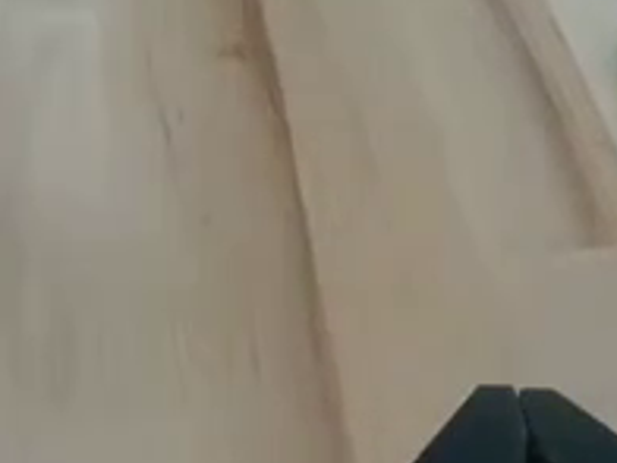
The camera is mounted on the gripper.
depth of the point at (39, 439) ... 21 centimetres
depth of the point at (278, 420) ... 22 centimetres
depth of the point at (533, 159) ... 28 centimetres
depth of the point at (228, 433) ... 21 centimetres
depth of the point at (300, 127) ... 27 centimetres
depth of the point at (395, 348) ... 23 centimetres
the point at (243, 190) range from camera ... 26 centimetres
